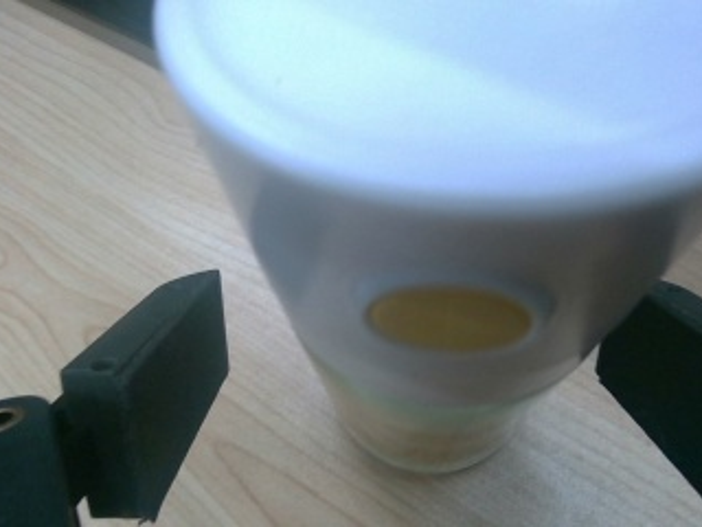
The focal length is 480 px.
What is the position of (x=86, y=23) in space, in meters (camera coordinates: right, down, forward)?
(-0.149, -0.135, 0.272)

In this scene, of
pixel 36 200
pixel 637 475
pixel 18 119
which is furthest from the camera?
pixel 18 119

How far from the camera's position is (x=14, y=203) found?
209 millimetres

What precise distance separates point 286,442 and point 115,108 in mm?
184

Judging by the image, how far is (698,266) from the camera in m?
0.157

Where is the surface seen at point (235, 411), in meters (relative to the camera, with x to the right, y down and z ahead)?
(-0.036, 0.047, 0.151)

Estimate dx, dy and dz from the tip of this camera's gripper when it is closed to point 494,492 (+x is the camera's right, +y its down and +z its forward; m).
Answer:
(0.027, 0.055, 0.019)

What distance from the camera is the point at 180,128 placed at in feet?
0.727

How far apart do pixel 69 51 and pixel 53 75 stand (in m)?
0.020

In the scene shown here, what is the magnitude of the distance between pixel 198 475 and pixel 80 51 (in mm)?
237

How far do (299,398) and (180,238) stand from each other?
8.2 cm

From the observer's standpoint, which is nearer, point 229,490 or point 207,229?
point 229,490

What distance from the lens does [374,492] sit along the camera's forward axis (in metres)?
0.134

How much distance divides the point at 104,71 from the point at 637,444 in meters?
0.285

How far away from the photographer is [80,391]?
62 millimetres

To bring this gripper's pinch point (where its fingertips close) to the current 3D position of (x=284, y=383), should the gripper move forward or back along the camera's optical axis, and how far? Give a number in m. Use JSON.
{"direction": "forward", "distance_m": 0.042}

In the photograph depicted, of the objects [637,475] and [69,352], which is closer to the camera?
[637,475]

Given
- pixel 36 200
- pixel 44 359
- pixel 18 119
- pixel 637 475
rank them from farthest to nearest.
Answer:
pixel 18 119, pixel 36 200, pixel 44 359, pixel 637 475

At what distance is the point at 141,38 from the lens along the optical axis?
0.258 meters

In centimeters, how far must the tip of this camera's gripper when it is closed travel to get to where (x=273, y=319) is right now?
6.8

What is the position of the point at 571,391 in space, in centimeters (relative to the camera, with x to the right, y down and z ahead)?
(6.7, 3.9, 14.1)

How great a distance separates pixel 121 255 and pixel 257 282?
0.189 ft

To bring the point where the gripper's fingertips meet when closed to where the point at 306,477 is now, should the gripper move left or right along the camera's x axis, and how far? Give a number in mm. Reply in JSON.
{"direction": "left", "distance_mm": 26}

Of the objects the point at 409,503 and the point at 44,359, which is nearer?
the point at 409,503

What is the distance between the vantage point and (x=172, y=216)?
0.195 metres

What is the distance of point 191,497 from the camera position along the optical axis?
0.458 feet

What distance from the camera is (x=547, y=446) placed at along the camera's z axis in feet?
0.442
